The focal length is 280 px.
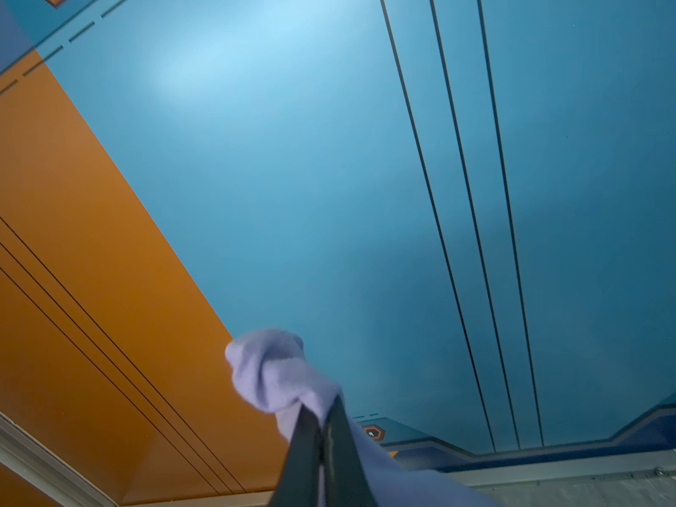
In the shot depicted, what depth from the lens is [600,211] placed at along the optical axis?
31.4 cm

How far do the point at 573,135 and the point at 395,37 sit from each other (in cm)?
19.1

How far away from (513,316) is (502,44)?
290 mm

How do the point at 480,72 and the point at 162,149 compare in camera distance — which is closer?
the point at 480,72

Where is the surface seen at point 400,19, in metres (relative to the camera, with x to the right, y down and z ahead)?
(0.053, -0.191, 0.245)

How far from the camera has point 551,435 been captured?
0.48m

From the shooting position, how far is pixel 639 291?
35.5cm

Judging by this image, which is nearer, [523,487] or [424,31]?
[424,31]

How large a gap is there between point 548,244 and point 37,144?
599 mm

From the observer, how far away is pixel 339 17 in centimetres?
24.6

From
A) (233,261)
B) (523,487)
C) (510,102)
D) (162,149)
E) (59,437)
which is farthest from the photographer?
(59,437)

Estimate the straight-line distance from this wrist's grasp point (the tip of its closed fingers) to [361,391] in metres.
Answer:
0.41

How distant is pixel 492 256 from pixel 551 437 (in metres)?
0.35

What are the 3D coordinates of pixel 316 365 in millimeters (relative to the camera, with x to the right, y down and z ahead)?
(-36, 163, 447)

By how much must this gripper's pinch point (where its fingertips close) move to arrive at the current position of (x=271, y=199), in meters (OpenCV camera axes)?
(-0.073, -0.107, 0.231)

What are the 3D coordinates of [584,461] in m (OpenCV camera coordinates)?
(0.387, 0.307, 0.481)

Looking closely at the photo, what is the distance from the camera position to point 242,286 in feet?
1.27

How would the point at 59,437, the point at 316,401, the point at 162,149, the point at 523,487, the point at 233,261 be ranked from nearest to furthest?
the point at 316,401
the point at 162,149
the point at 233,261
the point at 523,487
the point at 59,437

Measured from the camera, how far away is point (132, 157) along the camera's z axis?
1.023 ft

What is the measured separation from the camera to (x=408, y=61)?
0.850 feet

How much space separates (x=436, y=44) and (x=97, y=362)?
0.66 meters

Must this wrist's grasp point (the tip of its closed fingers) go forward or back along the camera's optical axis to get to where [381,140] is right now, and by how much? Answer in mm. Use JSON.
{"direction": "forward", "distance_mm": 196}

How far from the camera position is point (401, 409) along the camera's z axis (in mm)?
483

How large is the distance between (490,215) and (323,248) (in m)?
0.19

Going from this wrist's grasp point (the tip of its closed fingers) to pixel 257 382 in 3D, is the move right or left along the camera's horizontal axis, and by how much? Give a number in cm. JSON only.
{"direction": "left", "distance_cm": 2.1}

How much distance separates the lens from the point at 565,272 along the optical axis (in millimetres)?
350

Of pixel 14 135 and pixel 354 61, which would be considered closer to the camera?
pixel 354 61
